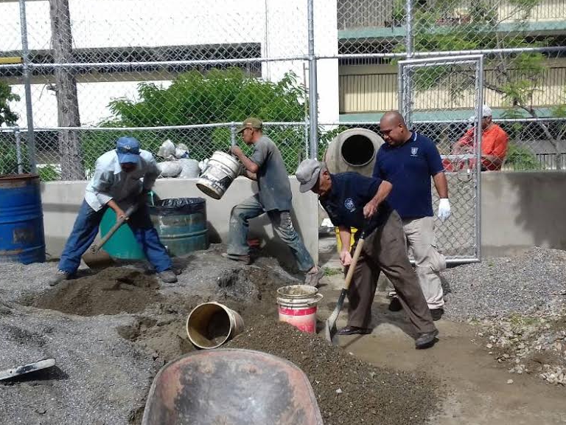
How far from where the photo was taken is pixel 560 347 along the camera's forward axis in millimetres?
5421

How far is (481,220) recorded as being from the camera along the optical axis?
795cm

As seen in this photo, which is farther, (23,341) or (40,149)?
(40,149)

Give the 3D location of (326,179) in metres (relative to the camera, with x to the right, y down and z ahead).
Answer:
(0.33, -0.25, 5.21)

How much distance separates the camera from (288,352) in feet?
15.4

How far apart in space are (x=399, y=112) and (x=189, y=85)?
16.2ft

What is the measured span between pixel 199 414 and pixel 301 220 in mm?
4813

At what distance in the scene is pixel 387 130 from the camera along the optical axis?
6.07m

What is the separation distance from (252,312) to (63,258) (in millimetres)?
2261

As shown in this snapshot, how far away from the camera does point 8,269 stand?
7.36m

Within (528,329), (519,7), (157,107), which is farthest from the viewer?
(519,7)

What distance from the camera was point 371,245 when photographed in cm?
568

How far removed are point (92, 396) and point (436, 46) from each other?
10610mm

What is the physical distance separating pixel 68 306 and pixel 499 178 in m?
4.97

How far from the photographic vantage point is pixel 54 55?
9.64 m

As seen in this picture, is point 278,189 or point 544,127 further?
point 544,127

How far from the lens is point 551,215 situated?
8009 mm

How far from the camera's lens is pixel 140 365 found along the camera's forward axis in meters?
4.71

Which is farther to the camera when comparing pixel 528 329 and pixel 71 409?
pixel 528 329

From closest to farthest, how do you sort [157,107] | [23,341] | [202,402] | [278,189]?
1. [202,402]
2. [23,341]
3. [278,189]
4. [157,107]

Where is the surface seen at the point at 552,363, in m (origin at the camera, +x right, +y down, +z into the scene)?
(2.06, 1.16, 5.25)

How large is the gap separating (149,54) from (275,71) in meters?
2.69

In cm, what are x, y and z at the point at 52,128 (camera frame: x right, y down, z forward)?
(-294, -107, 863)
